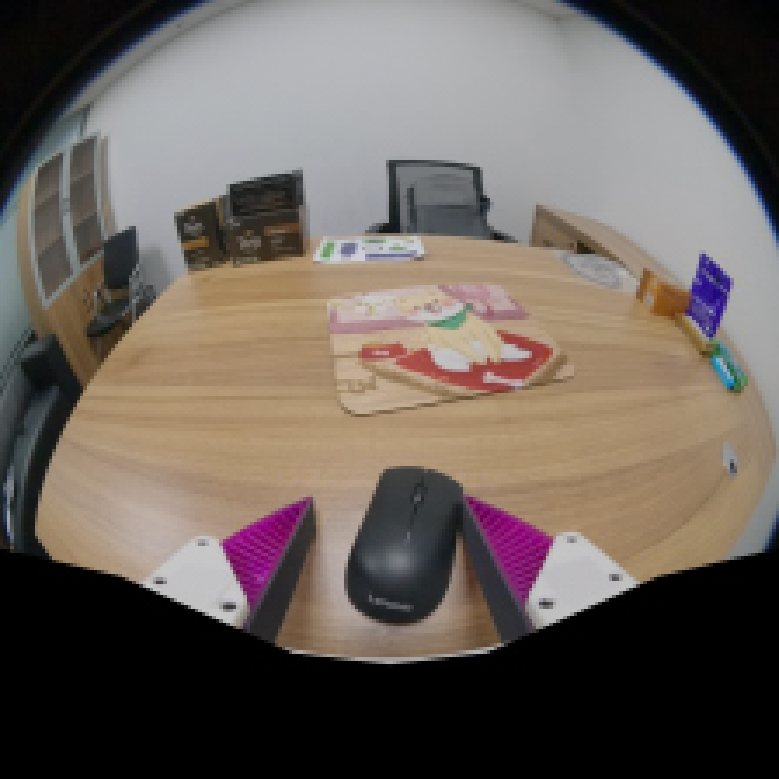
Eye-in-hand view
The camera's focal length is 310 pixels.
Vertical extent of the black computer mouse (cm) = 3.3
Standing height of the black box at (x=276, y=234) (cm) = 9.0
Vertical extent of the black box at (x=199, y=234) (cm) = 14.2
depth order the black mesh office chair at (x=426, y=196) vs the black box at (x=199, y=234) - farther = black mesh office chair
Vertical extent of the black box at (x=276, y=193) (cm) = 16.0
